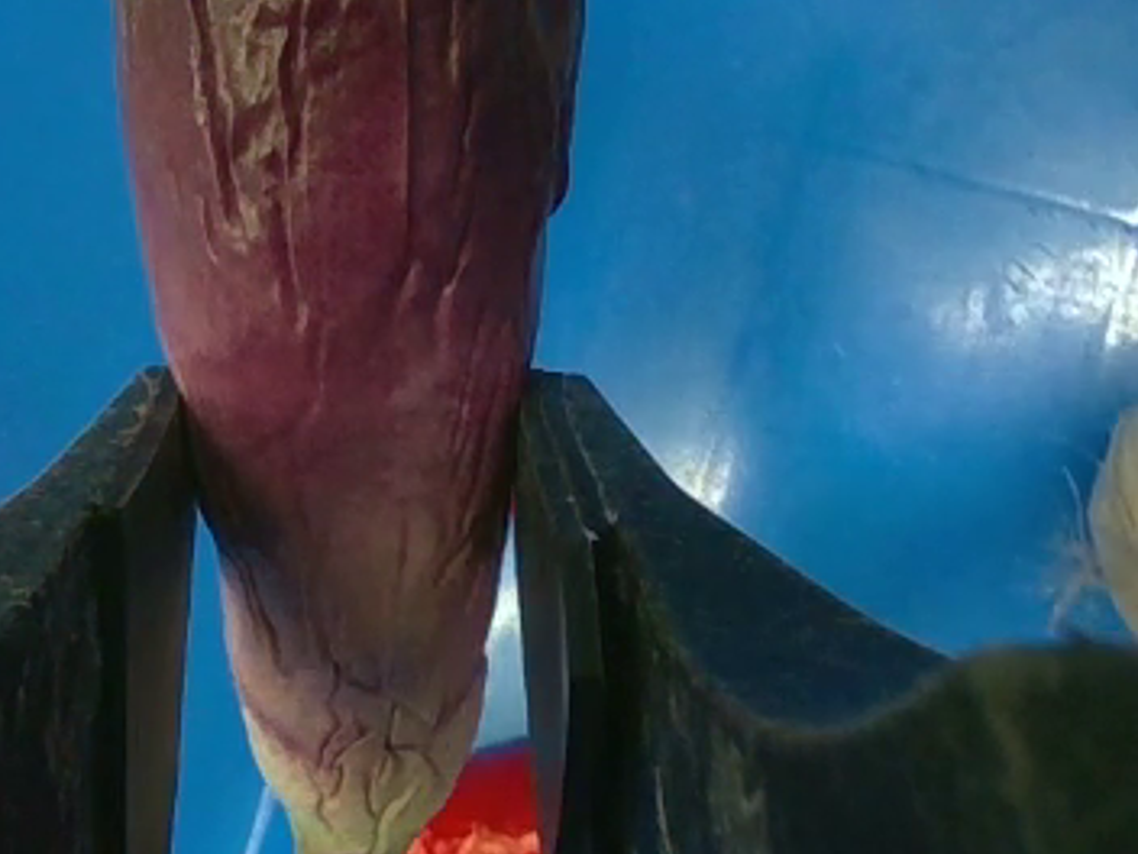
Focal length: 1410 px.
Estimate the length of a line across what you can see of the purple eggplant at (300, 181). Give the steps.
True size ≈ 3.7 cm
Opposite edges: (134, 181), (567, 181)
Size in pixels = 567 - 134 = 433 px
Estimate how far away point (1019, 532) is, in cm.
22.4
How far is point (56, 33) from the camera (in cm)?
19.1
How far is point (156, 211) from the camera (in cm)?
12.0
